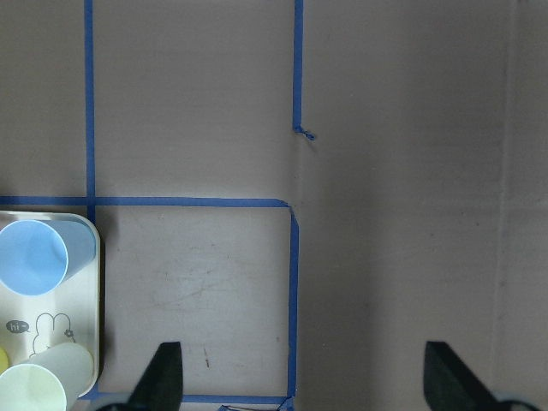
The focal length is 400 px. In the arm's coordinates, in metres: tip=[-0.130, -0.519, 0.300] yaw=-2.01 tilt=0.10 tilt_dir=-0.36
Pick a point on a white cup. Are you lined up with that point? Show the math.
White cup: pixel (46, 383)
Spot straight below the gripper: (291, 251)
Offset right in the picture ≈ -0.289 m
Offset up in the picture ≈ -0.148 m
Picture right, in the arm's axes = (cos(yaw), sin(yaw)) = (cos(-2.01), sin(-2.01)) = (-0.425, -0.905)
Picture up, in the arm's axes = (-sin(yaw), cos(yaw)) = (0.905, -0.425)
Move = offset right × picture right + offset up × picture up = -0.289 × (-0.425, -0.905) + (-0.148) × (0.905, -0.425) = (-0.011, 0.324) m
Goal = tip + move = (-0.130, -0.519) + (-0.011, 0.324) = (-0.141, -0.195) m
Distance to move = √((-0.011)² + 0.324²) = 0.324 m
Lined up (within 0.02 m)? 0.324 ≥ 0.02, so no
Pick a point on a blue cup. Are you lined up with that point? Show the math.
Blue cup: pixel (43, 253)
Spot straight below the gripper: (291, 251)
Offset right in the picture ≈ -0.283 m
Offset up in the picture ≈ 0.006 m
Picture right, in the arm's axes = (cos(yaw), sin(yaw)) = (cos(-2.01), sin(-2.01)) = (-0.425, -0.905)
Picture up, in the arm's axes = (-sin(yaw), cos(yaw)) = (0.905, -0.425)
Move = offset right × picture right + offset up × picture up = -0.283 × (-0.425, -0.905) + 0.006 × (0.905, -0.425) = (0.126, 0.254) m
Goal = tip + move = (-0.130, -0.519) + (0.126, 0.254) = (-0.004, -0.265) m
Distance to move = √(0.126² + 0.254²) = 0.284 m
Lined up (within 0.02 m)? 0.284 ≥ 0.02, so no
